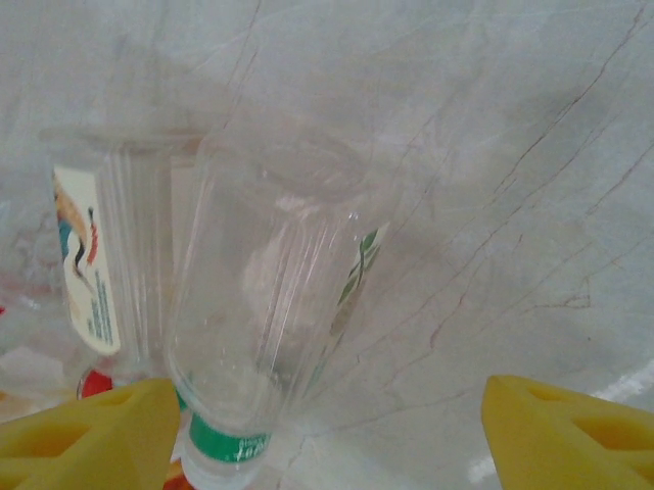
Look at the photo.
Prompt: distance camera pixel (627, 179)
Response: The camera is separated from pixel (627, 179) by 4.7 inches.

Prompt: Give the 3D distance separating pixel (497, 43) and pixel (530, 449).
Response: A straight line from pixel (497, 43) to pixel (530, 449) would be 4.6 inches long.

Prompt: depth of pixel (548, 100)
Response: The range from the camera to pixel (548, 100) is 4.9 inches.

